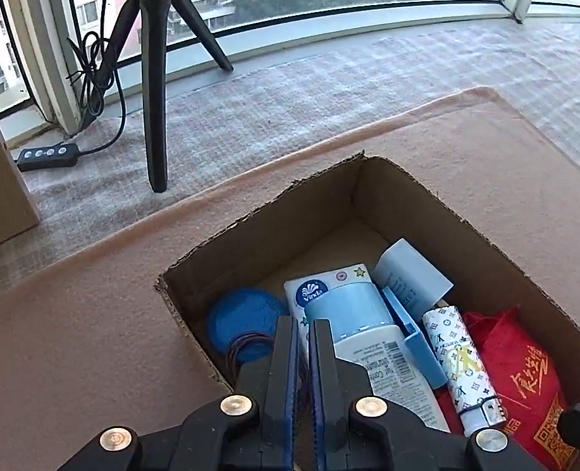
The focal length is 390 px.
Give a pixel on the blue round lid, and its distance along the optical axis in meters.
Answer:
(241, 311), 0.227 meters

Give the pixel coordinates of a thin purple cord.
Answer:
[243,342]

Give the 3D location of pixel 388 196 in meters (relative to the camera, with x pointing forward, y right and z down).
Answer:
(0.263, 0.068, -0.027)

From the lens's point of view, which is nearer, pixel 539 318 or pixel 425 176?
pixel 539 318

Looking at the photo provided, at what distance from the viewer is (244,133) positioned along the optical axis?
358mm

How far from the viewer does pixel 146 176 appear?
0.319 metres

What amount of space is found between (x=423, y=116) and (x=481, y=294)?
23.0cm

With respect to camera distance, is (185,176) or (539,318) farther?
(185,176)

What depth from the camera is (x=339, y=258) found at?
0.900ft

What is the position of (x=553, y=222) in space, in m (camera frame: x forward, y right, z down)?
(0.317, 0.256, -0.011)

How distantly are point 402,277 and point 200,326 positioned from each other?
13.0cm

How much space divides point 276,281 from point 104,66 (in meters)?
0.241

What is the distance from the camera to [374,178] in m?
0.264

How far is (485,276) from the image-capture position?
0.228 metres

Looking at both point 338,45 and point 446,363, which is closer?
point 446,363

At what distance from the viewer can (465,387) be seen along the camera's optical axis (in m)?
0.172

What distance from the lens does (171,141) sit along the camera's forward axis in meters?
0.346

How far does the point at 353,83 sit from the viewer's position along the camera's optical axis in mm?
422

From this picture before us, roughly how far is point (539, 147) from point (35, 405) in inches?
21.39
